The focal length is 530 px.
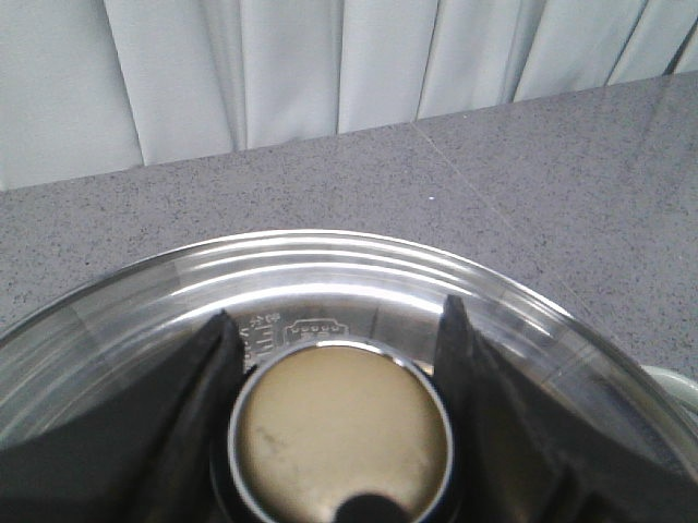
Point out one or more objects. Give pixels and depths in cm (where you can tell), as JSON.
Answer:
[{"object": "round cream knob", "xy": [340, 437], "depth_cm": 9.1}, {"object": "glass lid", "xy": [328, 267]}]

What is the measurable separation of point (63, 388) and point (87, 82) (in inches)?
12.85

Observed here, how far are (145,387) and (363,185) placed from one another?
41.3 centimetres

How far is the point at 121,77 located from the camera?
1.405 feet

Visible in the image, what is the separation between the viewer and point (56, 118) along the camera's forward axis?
1.399 ft

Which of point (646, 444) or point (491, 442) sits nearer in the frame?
point (491, 442)

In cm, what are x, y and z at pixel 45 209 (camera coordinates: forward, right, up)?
(43.9, -24.8, 2.2)

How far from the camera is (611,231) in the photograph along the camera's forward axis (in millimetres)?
458

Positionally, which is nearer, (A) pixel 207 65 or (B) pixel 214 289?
(B) pixel 214 289

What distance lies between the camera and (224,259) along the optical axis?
0.191 metres

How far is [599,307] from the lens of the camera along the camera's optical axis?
1.284 ft

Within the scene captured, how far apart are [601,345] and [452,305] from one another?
2.82 inches

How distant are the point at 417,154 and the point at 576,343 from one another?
0.378 meters

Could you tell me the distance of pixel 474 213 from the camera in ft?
1.533

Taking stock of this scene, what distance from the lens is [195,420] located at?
8.6cm

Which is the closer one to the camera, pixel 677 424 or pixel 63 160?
pixel 677 424

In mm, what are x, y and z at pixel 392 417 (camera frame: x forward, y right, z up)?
(94, 7, -32)

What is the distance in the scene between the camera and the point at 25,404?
0.513 feet
